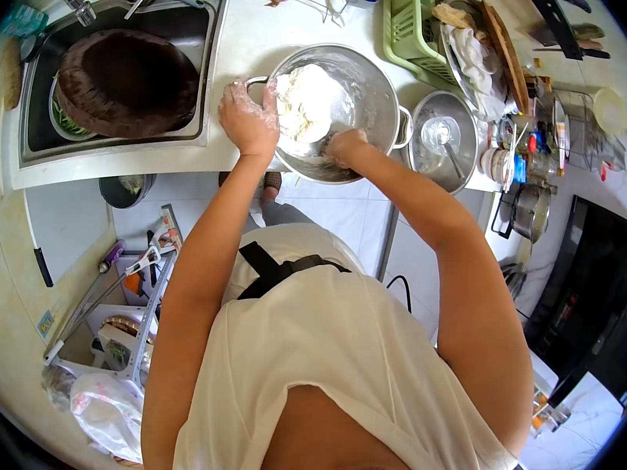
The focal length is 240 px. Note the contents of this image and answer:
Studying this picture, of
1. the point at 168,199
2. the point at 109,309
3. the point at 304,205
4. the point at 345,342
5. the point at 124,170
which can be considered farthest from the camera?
the point at 304,205

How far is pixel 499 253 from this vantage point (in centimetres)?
91.2

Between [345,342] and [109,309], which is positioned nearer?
[345,342]

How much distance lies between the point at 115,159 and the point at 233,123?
32.8cm

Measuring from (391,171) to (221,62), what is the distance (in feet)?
1.321

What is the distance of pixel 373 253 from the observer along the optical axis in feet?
5.473

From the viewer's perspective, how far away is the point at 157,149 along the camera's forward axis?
40.4 centimetres

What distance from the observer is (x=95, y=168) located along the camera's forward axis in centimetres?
36.4

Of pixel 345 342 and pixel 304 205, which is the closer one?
pixel 345 342

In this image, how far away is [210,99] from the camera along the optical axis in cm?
40.6

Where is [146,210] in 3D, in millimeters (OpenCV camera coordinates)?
(-897, -118, 1063)

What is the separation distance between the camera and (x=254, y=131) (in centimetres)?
30.4

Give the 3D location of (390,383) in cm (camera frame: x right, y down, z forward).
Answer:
(6.5, 12.7, 16.9)

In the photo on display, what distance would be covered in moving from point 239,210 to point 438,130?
0.539 meters

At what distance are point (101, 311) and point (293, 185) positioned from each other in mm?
1143

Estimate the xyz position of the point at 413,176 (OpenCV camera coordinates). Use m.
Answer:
(0.145, -0.083, 0.319)

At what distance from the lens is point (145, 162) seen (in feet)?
1.353

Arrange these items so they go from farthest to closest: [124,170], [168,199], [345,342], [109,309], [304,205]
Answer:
[304,205] → [168,199] → [109,309] → [124,170] → [345,342]

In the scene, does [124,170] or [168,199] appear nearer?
[124,170]

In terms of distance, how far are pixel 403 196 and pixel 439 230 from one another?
74 mm

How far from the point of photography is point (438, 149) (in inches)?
21.89

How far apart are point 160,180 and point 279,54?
0.958 metres

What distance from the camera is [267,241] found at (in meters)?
0.394
